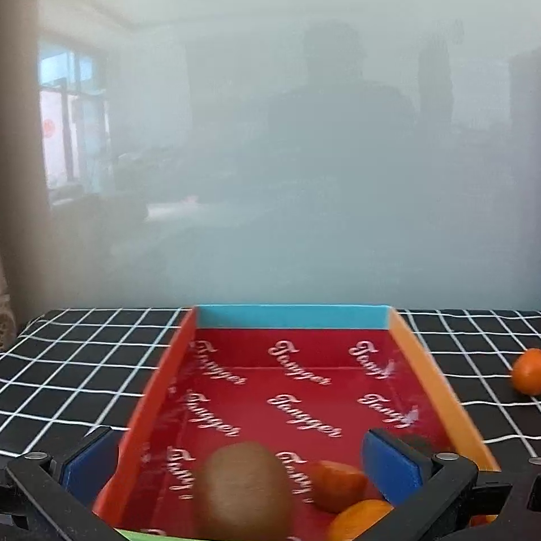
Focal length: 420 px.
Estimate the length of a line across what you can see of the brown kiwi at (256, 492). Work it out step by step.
Real size ≈ 4.5 cm
Opposite edges: (193, 492), (291, 492)
Size in the image = 291 - 193 = 98 px
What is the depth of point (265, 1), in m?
0.40
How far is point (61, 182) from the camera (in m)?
0.52
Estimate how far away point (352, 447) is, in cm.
26.0
